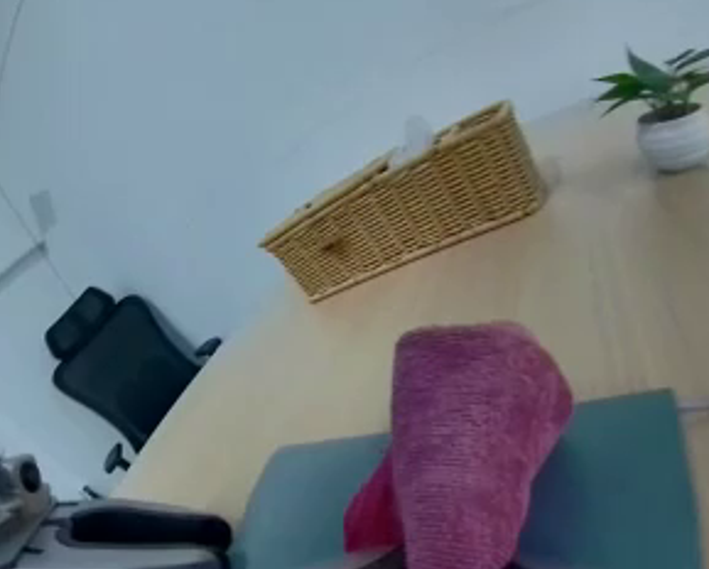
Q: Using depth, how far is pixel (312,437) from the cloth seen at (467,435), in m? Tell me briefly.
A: Estimated: 0.175 m.
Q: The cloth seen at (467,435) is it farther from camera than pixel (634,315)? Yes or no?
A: no
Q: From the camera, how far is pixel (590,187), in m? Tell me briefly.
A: Close to 0.294 m.
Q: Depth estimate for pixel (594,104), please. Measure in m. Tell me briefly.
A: About 0.580 m.
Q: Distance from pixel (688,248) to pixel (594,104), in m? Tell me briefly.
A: approx 0.584 m
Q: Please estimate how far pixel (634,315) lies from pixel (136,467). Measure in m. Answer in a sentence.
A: My estimate is 0.577 m.
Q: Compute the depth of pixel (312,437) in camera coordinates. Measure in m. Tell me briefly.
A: 0.239 m or so.
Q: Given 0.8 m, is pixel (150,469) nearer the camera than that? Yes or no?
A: yes
